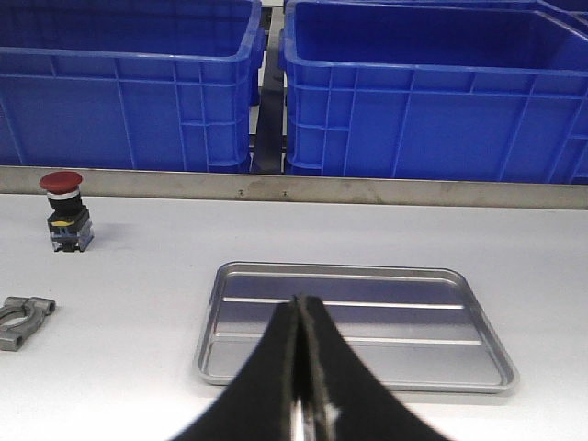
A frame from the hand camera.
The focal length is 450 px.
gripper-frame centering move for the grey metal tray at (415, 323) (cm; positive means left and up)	(-10.2, -15.6)
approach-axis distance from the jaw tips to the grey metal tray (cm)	23.2
